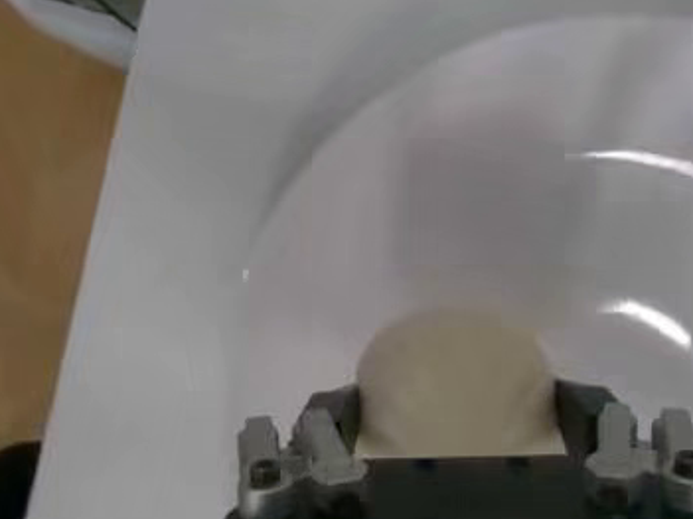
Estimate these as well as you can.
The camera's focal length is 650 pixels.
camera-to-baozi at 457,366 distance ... 0.227 meters.
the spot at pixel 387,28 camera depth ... 0.279 meters.
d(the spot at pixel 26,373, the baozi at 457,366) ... 1.212 meters.
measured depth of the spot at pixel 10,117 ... 1.222 meters.
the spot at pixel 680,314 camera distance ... 0.250 meters.
